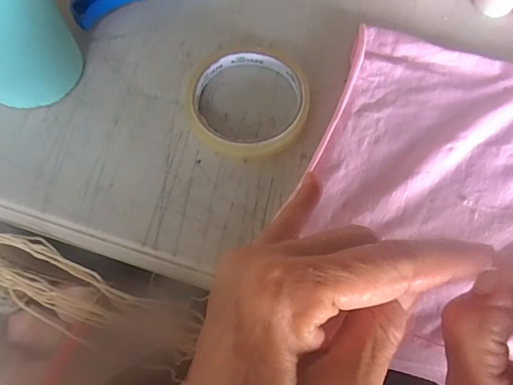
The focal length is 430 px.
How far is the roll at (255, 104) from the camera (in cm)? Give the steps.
Opposite edges: (186, 103), (309, 103)
Real size ≈ 9.0 cm
Apparent size = 309 - 186 = 123 px
Depth = focal length * real size / apparent size = 430 * 9.0 / 123 = 31.5 cm
